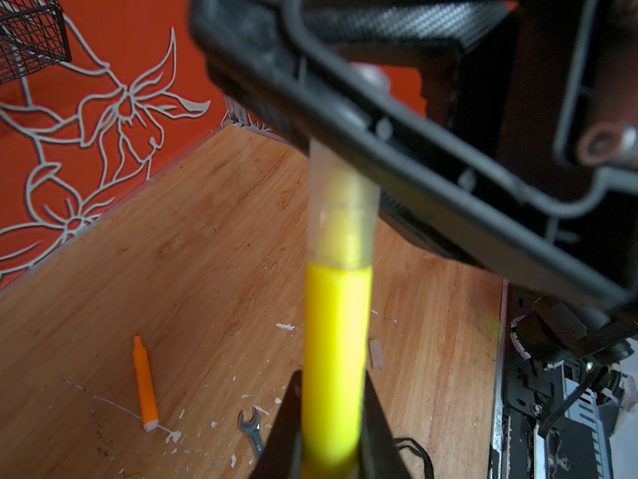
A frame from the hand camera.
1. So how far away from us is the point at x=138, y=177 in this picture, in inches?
23.3 inches
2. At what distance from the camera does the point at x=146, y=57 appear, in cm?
51.8 centimeters
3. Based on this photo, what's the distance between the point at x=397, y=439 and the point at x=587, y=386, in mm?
251 millimeters
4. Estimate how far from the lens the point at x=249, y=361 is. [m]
0.382 meters
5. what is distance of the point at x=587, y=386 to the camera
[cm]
33.9 centimeters
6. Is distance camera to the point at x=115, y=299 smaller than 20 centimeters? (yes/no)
No
